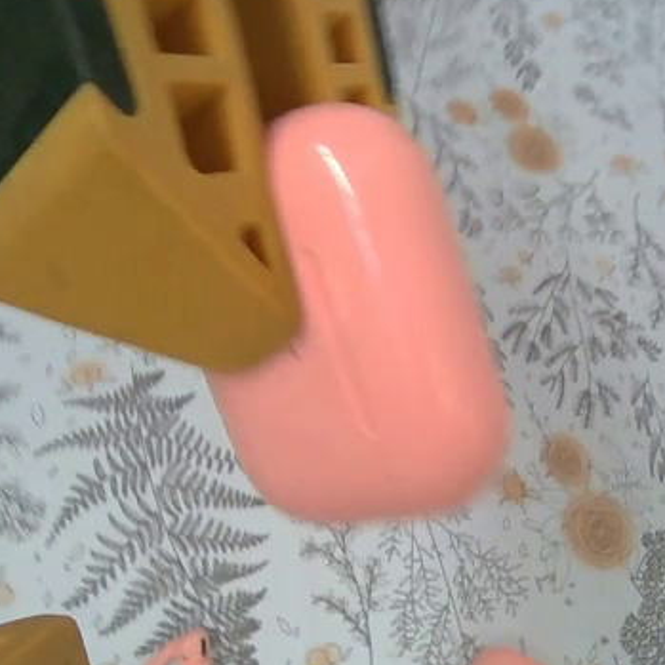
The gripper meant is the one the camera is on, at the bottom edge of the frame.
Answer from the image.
- Nearest to the fingers out of the pink earbud at <189, 648> and the salmon-pink charging case at <376, 420>?
- It's the salmon-pink charging case that's closer.
